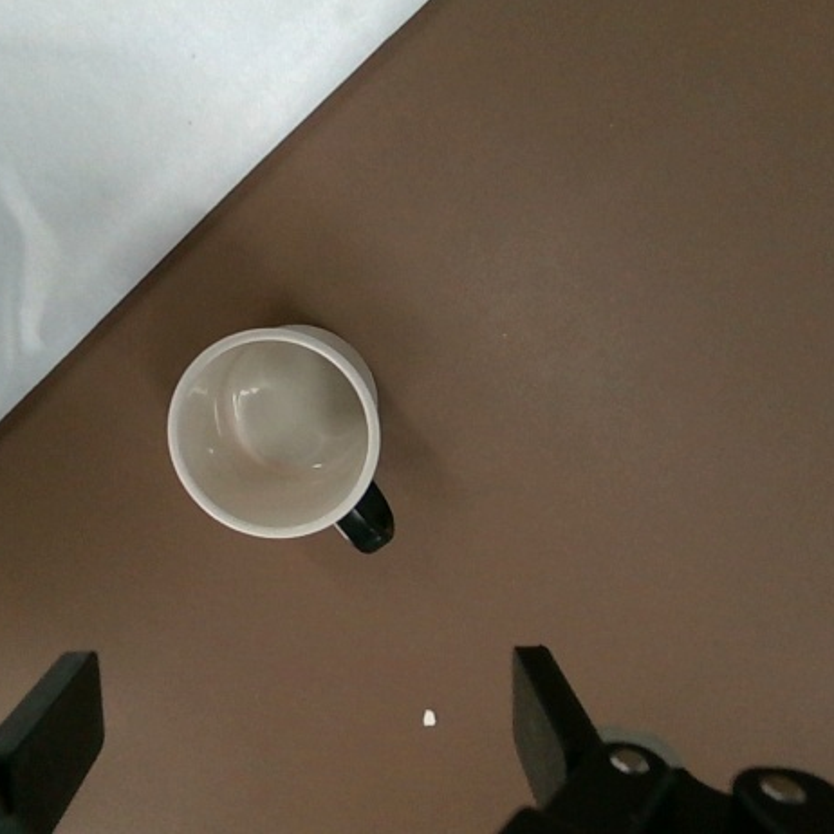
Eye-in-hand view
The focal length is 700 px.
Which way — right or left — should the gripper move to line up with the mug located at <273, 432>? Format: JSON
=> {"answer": "left"}
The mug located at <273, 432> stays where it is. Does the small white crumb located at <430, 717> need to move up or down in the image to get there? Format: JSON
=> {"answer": "up"}
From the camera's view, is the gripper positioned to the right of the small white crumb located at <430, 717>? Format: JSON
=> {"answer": false}
